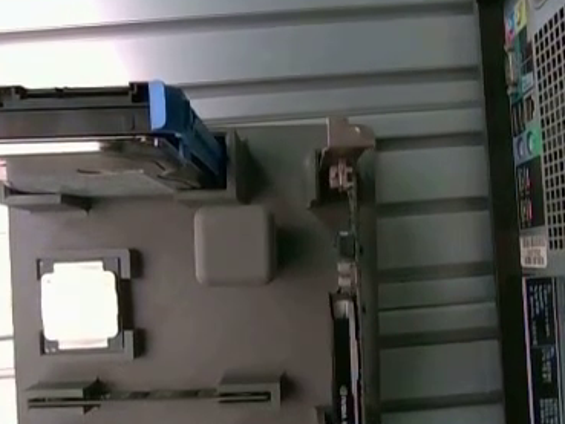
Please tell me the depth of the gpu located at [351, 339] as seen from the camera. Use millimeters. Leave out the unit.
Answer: 282
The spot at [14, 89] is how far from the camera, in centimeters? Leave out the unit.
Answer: 22.2
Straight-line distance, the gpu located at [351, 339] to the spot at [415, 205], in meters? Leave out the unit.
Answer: 0.116
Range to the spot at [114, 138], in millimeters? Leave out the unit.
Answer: 219
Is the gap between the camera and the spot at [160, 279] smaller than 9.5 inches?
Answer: nope
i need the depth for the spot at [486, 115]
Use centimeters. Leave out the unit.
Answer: 35.0
